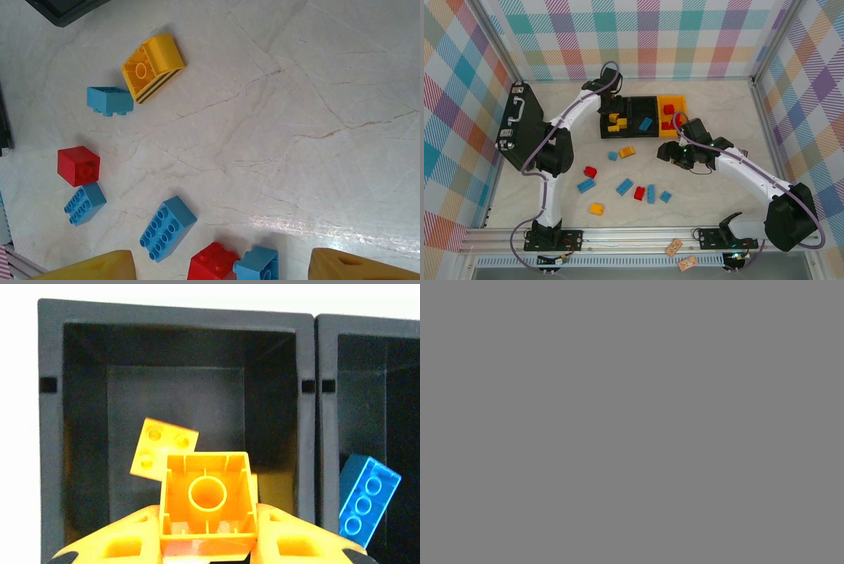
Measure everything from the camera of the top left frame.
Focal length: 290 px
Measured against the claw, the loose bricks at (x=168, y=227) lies left.
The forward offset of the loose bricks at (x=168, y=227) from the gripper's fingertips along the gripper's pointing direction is 13cm.
